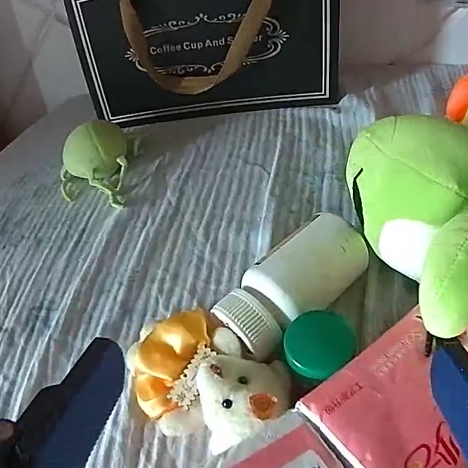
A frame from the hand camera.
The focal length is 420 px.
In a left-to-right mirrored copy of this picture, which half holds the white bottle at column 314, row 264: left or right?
left

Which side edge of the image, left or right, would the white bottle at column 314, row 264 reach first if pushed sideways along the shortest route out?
right

